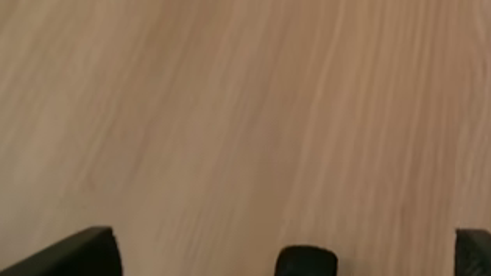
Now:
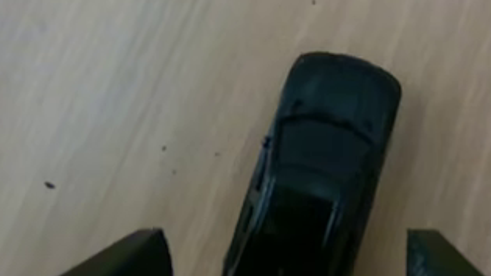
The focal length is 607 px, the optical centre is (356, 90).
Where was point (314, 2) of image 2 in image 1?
[284, 220]
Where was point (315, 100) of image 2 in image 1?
[294, 269]
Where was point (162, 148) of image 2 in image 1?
out of view
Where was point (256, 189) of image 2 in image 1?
out of view
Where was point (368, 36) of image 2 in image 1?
[316, 233]
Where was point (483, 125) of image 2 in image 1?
[386, 271]
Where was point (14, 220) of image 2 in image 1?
out of view
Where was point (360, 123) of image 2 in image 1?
out of view
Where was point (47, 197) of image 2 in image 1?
out of view
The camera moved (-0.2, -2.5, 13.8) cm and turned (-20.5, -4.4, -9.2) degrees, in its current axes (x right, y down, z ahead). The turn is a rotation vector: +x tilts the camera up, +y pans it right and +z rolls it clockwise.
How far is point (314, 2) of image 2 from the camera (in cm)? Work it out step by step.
Same point in image 1: (284, 220)
Lens distortion: small
With the camera's turn undone = (284, 220) rotated by (20.5, 4.4, 9.2) degrees = (330, -8)
Disparity in x = 330 - 314 = 16 px
Pixels from centre = 330 - 356 = -26 px
Depth = (focal length * move right - pixels from centre * move ahead) / disparity = (607 * (-0.2) - (-26) * 13.8) / 16 = (-121.4 - (-358.8)) / 16 = 237.4 / 16 = 14.8 cm
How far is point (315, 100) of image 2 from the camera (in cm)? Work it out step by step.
Same point in image 1: (294, 269)
Lens distortion: small
With the camera's turn undone = (294, 269) rotated by (20.5, 4.4, 9.2) degrees = (333, 39)
Disparity in y = 39 - 100 = -61 px
Pixels from centre = 39 - 90 = -51 px
Depth = (focal length * move down - pixels from centre * move ahead) / disparity = (607 * (-2.5) - (-51) * 13.8) / (-61) = (-1517.5 - (-703.8)) / (-61) = -813.7 / (-61) = 13.3 cm
